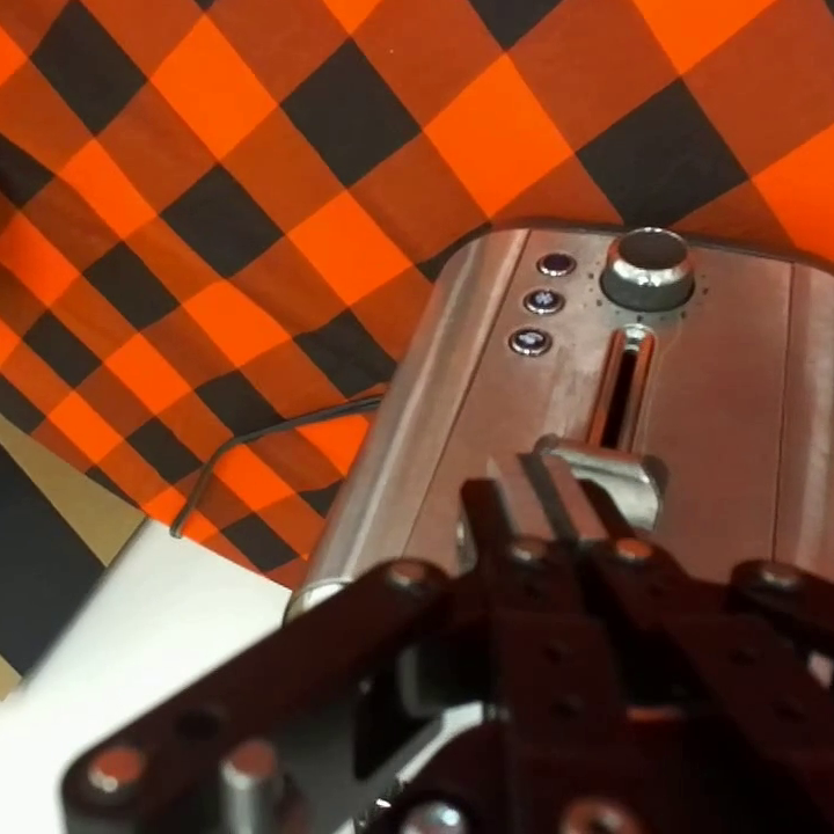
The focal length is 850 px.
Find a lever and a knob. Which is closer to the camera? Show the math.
Lever: pixel (630, 483), depth ≈ 20.3 cm
Knob: pixel (649, 272), depth ≈ 25.4 cm
Compare the depths: 20.3 < 25.4
Closer: lever
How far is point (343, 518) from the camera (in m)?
0.238
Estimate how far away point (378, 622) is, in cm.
11.1
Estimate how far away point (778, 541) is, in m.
0.204
